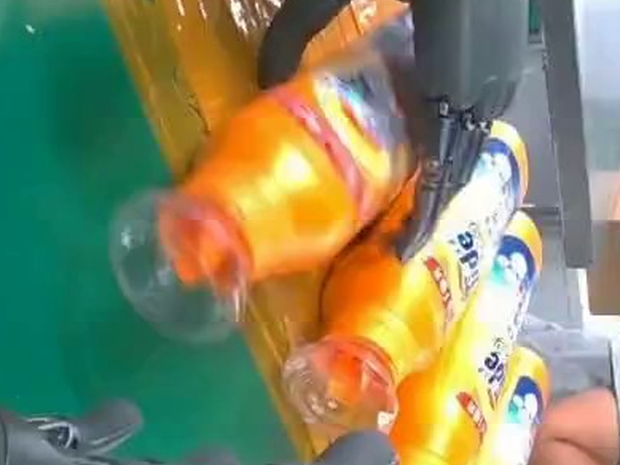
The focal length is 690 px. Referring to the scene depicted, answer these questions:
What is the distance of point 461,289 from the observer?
0.425m

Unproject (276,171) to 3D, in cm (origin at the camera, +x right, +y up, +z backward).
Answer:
(-1.5, 2.5, -29.1)

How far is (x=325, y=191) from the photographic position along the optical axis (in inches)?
12.00

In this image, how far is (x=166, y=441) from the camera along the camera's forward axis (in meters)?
0.322

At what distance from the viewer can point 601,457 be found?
0.771 m

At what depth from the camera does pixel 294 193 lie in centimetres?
29.4

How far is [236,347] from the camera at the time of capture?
1.221 ft

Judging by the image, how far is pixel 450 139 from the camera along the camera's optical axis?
34.0 cm

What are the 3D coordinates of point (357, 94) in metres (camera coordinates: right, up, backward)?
(0.021, 0.063, -0.326)

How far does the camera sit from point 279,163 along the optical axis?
293mm

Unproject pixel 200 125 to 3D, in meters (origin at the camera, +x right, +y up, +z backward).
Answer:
(-0.056, 0.054, -0.347)

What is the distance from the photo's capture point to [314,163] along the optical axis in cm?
30.2
